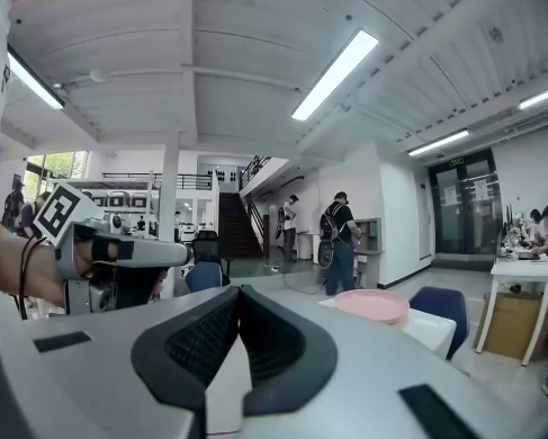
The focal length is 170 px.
**Question:** what is distance of the spot at (151, 126) to the camera
Use centimeters. Digits only.
**Answer:** 215

**Question:** what is distance of the spot at (252, 100) to the camera
Use centimeters. Digits only.
**Answer:** 200

**Question:** what is distance of the spot at (367, 226) to the camera
Use centimeters. Digits only.
**Answer:** 329

**Question:** what is distance of the spot at (275, 149) to the camera
Use centimeters. Digits only.
**Answer:** 325

**Question:** what is distance of the spot at (126, 204) to the camera
Use centimeters. Digits only.
**Answer:** 190

